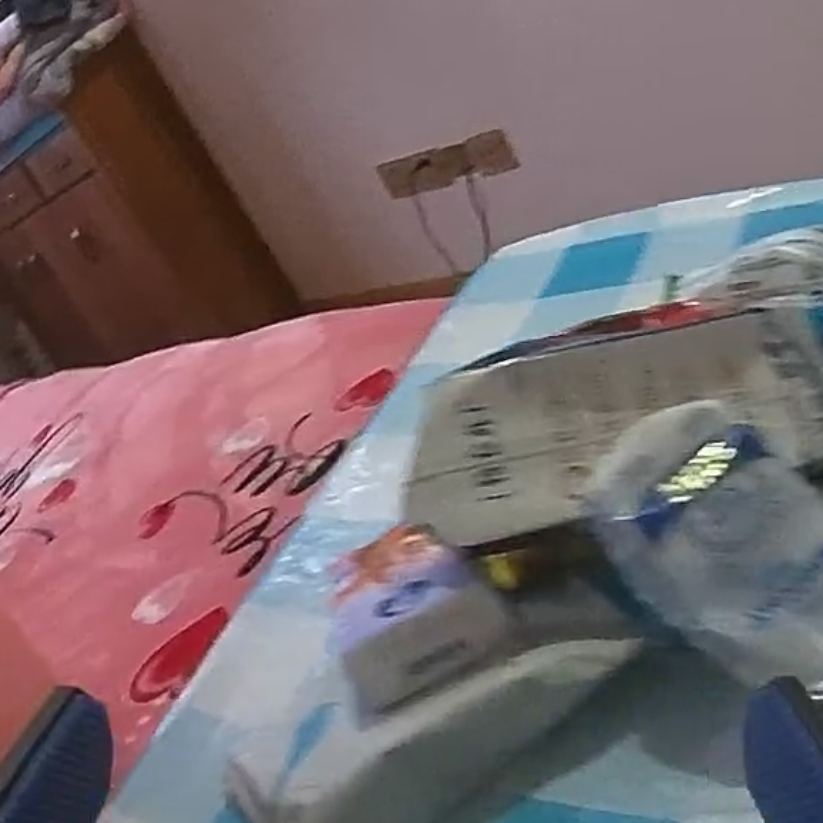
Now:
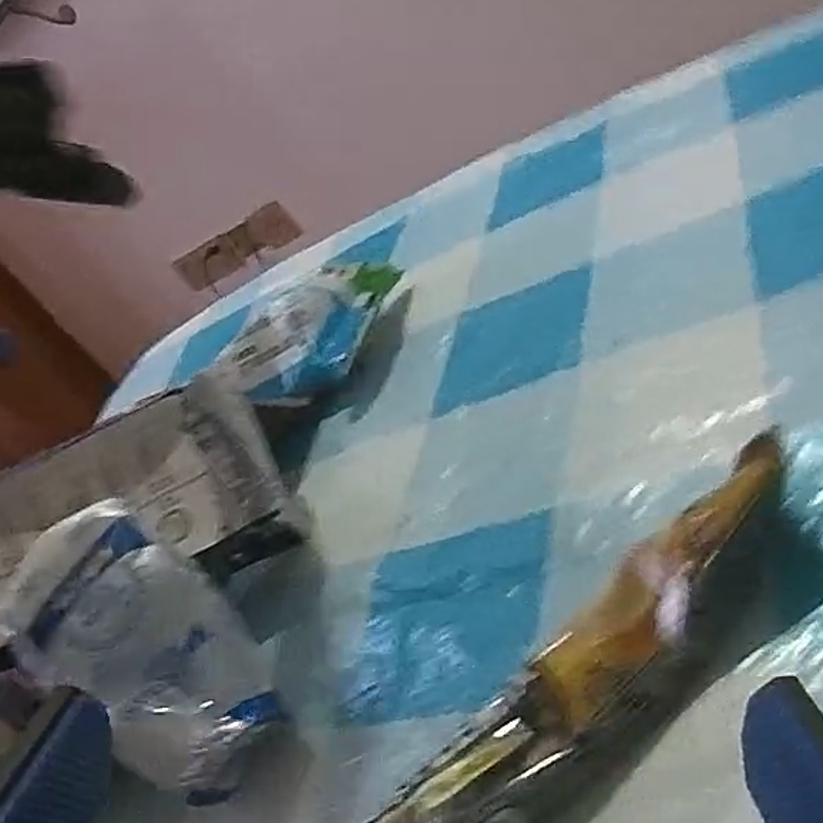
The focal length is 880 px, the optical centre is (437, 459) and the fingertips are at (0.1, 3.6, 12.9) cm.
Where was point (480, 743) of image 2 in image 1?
out of view
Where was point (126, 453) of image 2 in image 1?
[703, 358]
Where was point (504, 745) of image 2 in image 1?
out of view
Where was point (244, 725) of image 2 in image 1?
out of view
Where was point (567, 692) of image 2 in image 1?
out of view
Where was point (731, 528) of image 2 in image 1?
out of view
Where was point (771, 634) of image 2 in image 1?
out of view
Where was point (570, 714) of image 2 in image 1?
out of view
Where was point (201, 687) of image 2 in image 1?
out of view
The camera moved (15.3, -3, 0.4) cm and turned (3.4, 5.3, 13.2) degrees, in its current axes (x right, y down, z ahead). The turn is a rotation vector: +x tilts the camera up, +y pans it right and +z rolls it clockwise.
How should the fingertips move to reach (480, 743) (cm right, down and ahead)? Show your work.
Same point in image 1: out of view, so can't triangulate
Depth ≈ 17.1 cm
Right of the camera ≈ 0.9 cm
Down from the camera ≈ 5.7 cm
Offset = (right, down, depth) - fingertips = (0.9, 5.7, 17.1) - (0.1, 3.6, 12.9) = (0.8, 2.1, 4.2) cm
Between the fingers? no
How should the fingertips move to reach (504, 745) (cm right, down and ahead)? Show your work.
Same point in image 1: out of view, so can't triangulate
Depth ≈ 16.7 cm
Right of the camera ≈ 1.3 cm
Down from the camera ≈ 5.6 cm
Offset = (right, down, depth) - fingertips = (1.3, 5.6, 16.7) - (0.1, 3.6, 12.9) = (1.2, 2.0, 3.8) cm
Between the fingers? no
